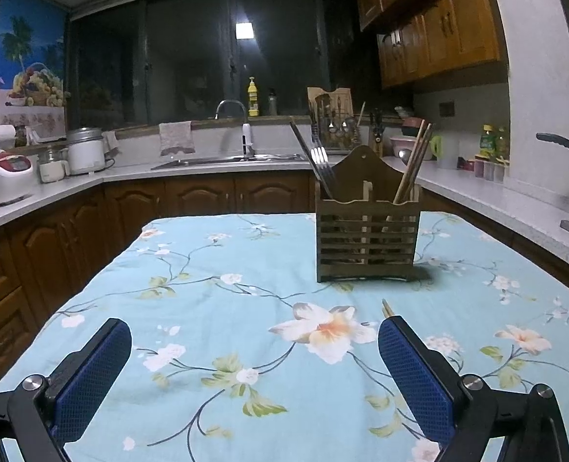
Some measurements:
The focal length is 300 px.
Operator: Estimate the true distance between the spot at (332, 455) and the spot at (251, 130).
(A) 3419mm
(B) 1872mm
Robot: B
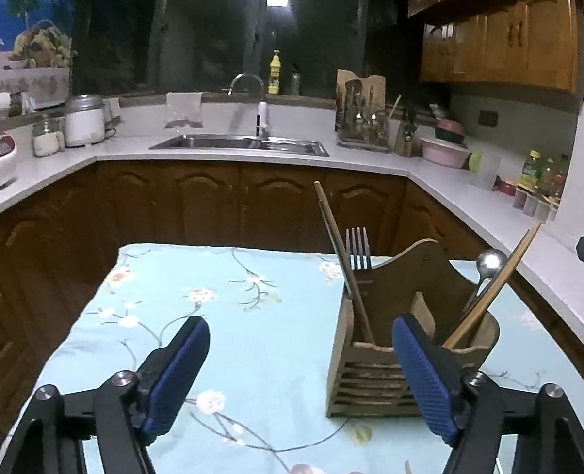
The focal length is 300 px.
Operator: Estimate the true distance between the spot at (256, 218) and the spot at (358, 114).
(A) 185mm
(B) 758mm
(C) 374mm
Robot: B
